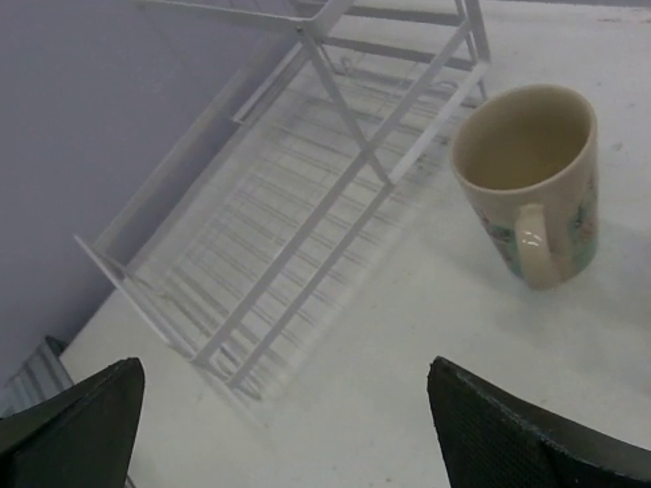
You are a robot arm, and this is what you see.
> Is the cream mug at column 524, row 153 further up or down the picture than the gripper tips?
up
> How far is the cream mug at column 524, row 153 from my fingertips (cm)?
32.4 centimetres
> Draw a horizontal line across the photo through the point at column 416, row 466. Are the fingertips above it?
yes
